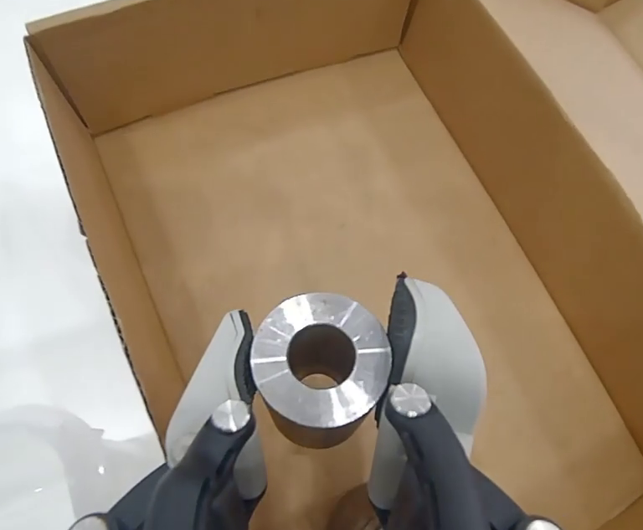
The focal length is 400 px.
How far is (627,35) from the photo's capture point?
1.039ft

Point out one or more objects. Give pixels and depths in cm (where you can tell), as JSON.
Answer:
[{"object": "ring", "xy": [322, 373]}, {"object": "box", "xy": [231, 80], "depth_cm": 24.6}]

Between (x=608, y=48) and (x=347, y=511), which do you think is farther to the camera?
(x=608, y=48)

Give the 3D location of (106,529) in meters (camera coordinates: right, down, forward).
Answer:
(-0.038, 0.047, 0.065)

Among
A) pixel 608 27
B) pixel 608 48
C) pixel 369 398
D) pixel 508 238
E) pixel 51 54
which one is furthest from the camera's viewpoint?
pixel 608 27

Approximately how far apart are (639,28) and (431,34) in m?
0.20

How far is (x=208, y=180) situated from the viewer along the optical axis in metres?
0.23

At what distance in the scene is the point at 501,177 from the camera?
23.0cm

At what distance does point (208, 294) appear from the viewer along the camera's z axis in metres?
0.20

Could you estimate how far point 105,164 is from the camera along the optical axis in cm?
22.7

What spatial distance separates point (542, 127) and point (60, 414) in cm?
26.9

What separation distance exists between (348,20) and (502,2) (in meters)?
0.09

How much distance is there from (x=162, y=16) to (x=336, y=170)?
11.1 cm

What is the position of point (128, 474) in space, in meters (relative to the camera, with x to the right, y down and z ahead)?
(-0.089, 0.095, 0.172)

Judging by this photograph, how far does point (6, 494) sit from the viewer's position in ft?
0.54

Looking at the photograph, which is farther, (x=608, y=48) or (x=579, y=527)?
(x=608, y=48)

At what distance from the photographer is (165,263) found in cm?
20.8

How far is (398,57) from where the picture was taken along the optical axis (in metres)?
0.28
